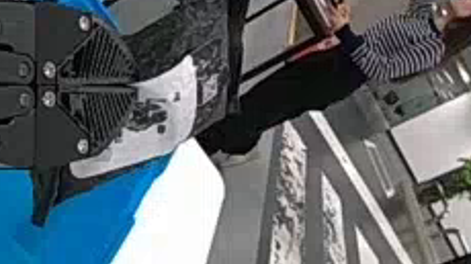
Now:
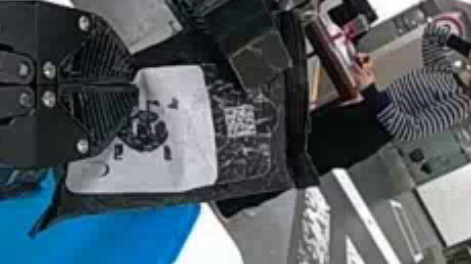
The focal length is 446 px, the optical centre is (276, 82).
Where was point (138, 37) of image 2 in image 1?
out of view
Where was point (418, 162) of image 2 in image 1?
[393, 105]
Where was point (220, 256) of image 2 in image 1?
[200, 175]
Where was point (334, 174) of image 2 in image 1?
[310, 116]
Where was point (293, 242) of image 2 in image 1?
[271, 179]
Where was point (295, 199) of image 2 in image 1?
[273, 139]
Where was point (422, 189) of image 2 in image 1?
[396, 130]
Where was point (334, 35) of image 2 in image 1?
out of view
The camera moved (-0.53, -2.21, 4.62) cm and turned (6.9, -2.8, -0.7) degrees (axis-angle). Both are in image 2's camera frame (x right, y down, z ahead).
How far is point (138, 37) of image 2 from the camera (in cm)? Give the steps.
In image 1: out of view, so can't triangulate
Depth: about 260.1 cm
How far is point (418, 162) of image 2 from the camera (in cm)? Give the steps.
In image 1: (393, 105)
Lens distortion: small
Without the rotation = (393, 105) rotated by (-6.9, 2.8, 0.7) degrees = (418, 162)
Disparity in x = 418 - 418 = 0 px, too small to triangulate
Depth: about 723.2 cm
